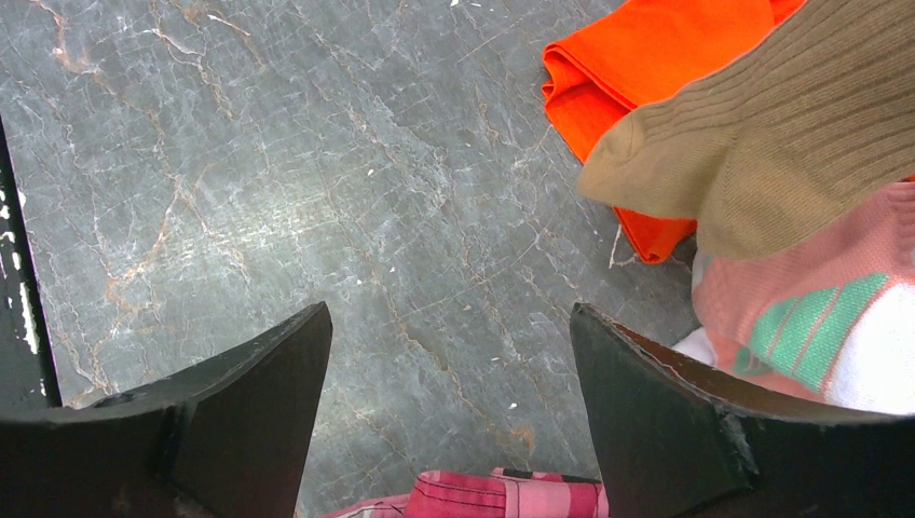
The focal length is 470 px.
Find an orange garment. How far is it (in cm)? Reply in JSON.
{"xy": [661, 42], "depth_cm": 34.9}
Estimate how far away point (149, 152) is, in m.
0.319
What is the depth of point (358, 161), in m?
0.335
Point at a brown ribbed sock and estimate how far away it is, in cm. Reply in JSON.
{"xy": [754, 157], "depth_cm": 16.8}
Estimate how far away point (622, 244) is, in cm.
34.5
